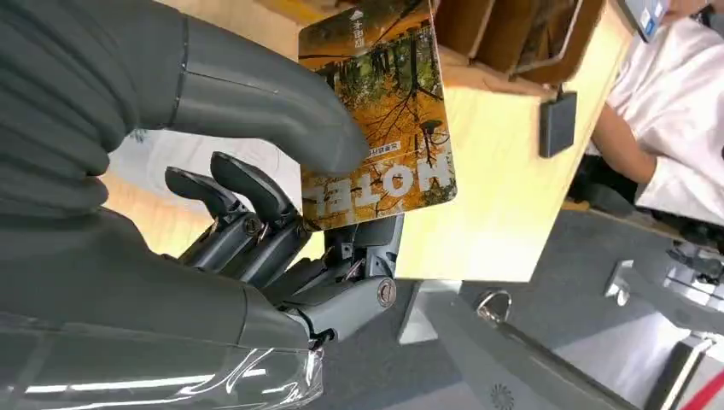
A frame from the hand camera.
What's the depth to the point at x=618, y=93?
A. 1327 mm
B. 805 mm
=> B
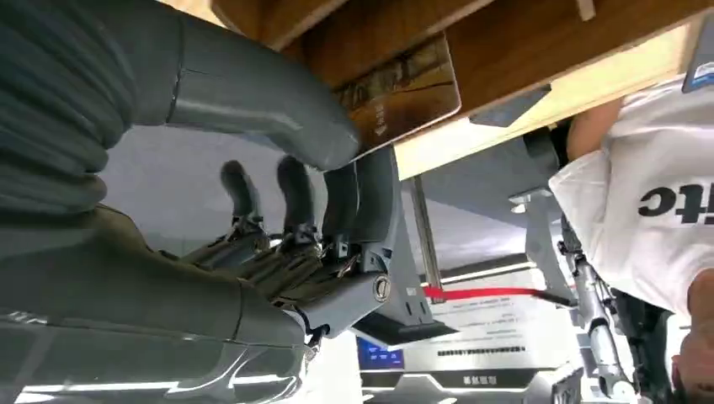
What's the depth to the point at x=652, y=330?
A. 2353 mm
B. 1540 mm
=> B
